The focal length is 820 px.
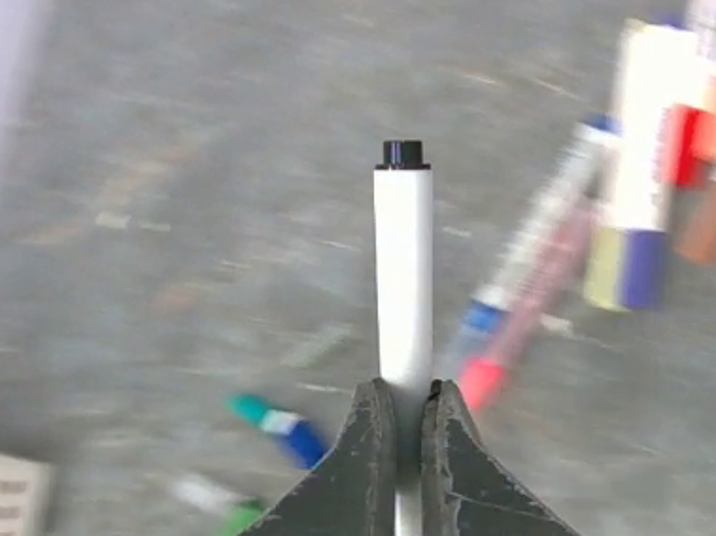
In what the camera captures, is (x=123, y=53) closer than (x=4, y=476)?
No

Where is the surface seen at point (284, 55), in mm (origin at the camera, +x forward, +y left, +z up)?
(496, 42, 126)

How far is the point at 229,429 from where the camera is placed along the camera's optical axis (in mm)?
431

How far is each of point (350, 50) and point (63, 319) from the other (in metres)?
0.27

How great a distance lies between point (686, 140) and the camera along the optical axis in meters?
0.31

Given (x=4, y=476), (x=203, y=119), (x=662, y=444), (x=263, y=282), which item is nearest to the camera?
(x=662, y=444)

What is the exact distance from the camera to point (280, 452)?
404mm

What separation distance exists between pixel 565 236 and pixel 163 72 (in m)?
0.34

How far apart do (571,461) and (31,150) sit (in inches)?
19.99

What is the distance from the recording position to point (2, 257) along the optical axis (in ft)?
2.08

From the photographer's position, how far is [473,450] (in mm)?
107

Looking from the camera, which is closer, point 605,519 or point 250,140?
point 605,519

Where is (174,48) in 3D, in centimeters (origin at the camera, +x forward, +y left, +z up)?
(57.2, 12.2, 14.9)

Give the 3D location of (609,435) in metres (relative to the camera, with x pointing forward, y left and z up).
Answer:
(0.303, -0.097, -0.064)

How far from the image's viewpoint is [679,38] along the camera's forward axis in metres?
0.33

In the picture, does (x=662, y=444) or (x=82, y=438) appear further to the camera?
(x=82, y=438)

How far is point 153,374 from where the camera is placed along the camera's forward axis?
482 mm

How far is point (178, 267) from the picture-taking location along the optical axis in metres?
0.50

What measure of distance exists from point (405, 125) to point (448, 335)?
0.12m

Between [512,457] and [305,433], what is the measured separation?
0.11m

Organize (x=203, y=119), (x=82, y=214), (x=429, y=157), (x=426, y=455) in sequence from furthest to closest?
(x=82, y=214) > (x=203, y=119) > (x=429, y=157) > (x=426, y=455)

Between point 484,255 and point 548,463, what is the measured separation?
0.10 m

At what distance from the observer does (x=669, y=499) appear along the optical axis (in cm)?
28.2
